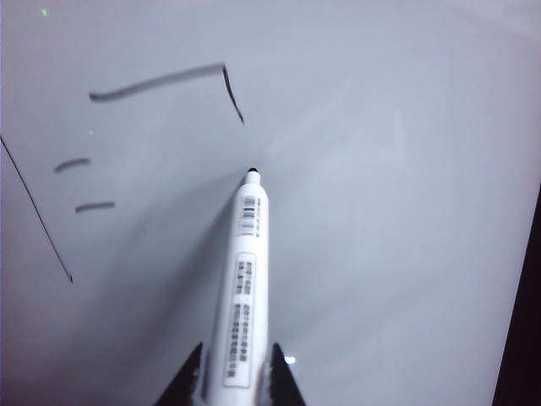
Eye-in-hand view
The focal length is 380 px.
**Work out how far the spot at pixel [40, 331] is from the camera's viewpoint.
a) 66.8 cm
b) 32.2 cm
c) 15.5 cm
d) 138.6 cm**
b) 32.2 cm

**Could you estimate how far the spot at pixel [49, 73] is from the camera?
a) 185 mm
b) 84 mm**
a) 185 mm

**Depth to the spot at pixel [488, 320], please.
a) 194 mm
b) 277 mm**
a) 194 mm

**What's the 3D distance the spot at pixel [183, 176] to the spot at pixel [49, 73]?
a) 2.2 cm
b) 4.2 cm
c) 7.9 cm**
c) 7.9 cm

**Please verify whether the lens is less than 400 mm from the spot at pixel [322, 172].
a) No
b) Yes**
b) Yes

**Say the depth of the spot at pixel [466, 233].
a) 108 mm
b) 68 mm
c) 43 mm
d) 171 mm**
d) 171 mm

